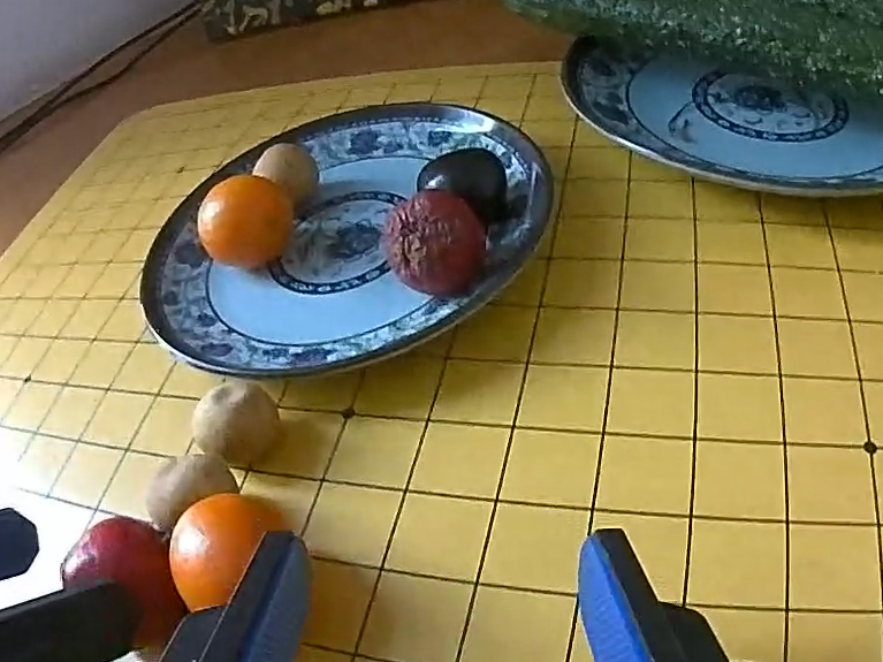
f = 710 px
Operator: Swinging the camera left or right would put the orange fruit at [245, 217] farther from the centre of view. Which is it?
Robot: right
Operator: Which direction, right or left, should a viewer glance to move from the wrinkled red fruit at [431, 237] over to the orange fruit at [245, 217] in this picture?
Robot: left
Operator: Which direction, left or right, would a camera pan that heads toward the yellow grid board at [839, 419]?
Robot: right
